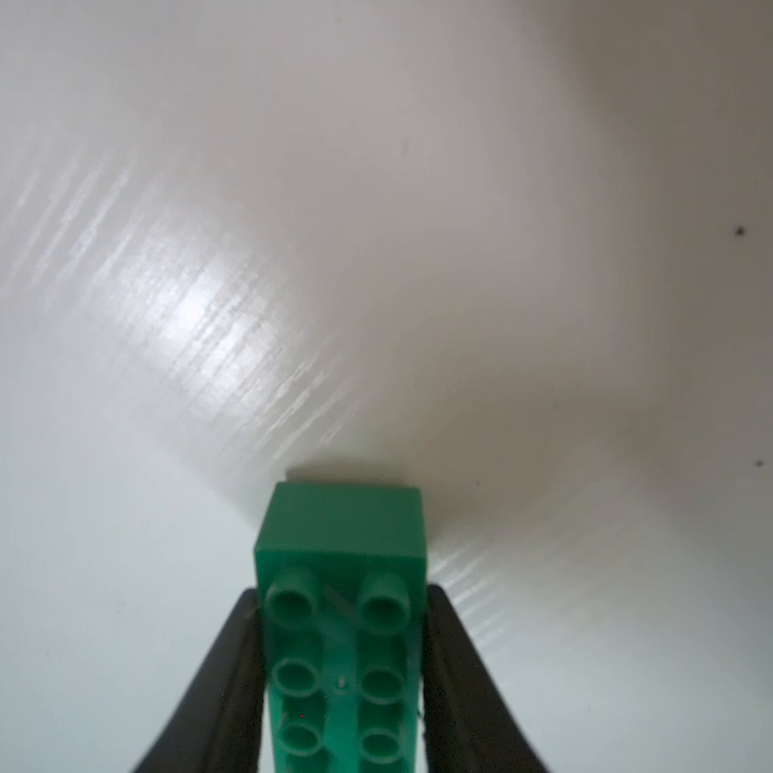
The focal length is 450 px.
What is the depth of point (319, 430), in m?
0.098
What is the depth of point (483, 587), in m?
0.110
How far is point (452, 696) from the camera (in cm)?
6.9
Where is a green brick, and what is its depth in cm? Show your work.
Position in the image: (341, 538)
Edges: (263, 627), (421, 627)
Size in the image = 421 − 263 = 158 px
Physical size ≈ 2.9 cm
Distance = focal length × physical size ÷ size in the image = 450 × 2.9 ÷ 158 = 8.3 cm
